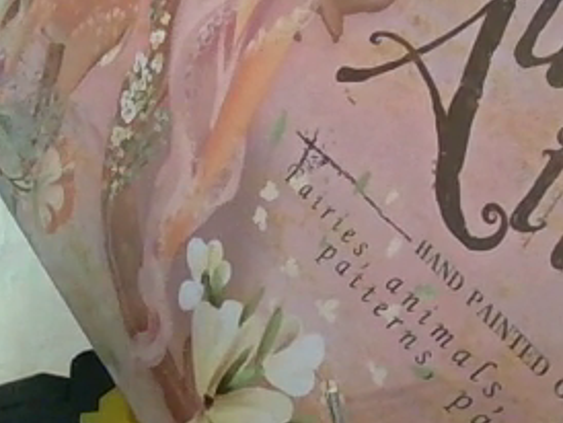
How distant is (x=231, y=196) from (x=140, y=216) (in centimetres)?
2.3

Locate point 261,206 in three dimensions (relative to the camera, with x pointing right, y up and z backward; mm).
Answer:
(-3, 1, -124)

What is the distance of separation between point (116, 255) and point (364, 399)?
0.063 metres

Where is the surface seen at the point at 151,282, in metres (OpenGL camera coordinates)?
(-0.022, -0.012, -0.141)

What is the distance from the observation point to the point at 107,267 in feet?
0.492

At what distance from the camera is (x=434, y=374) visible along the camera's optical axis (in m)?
0.096

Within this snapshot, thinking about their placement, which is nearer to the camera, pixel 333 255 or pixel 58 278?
pixel 333 255

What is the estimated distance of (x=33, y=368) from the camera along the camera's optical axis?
33.9cm

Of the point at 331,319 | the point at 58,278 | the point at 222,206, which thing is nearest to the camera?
the point at 331,319

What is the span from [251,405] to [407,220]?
0.038 m

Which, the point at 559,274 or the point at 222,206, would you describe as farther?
the point at 222,206

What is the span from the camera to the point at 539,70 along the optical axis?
0.092 m

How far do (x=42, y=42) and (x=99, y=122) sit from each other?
0.031 m

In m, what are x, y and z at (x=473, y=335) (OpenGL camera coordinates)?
(0.023, -0.015, -0.093)

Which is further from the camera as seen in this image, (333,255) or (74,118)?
(74,118)

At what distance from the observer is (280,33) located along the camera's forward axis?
126 millimetres

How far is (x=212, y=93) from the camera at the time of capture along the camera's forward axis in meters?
0.136

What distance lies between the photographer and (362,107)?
11.1 cm

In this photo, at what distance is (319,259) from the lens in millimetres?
113

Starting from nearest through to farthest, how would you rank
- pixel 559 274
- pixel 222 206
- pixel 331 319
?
pixel 559 274 < pixel 331 319 < pixel 222 206

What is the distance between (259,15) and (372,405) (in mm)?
63

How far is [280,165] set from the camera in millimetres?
122
